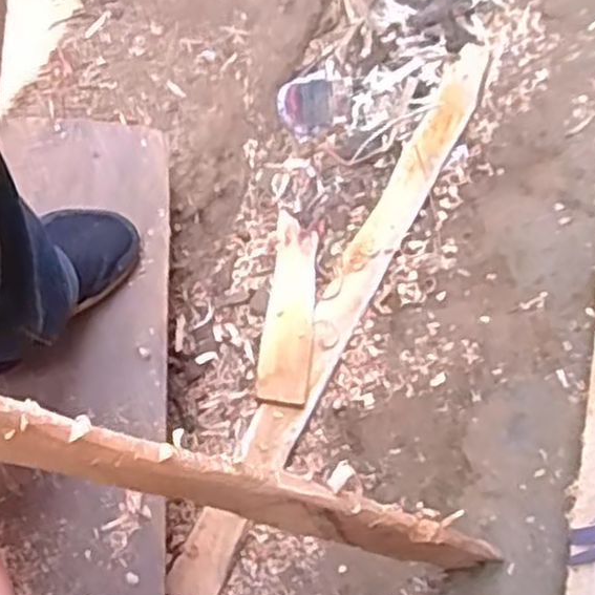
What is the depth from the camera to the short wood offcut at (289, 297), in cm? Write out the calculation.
Edges: (295, 218), (277, 404)
Real size across the view ≈ 23.9 cm
Size in the image = sqrt((295 - 277)^2 + (404 - 218)^2) = 187 px
Focal length ≈ 800 px
Distance from the camera = focal length * real size / size in the image = 800 * 23.9 / 187 = 102.2 cm
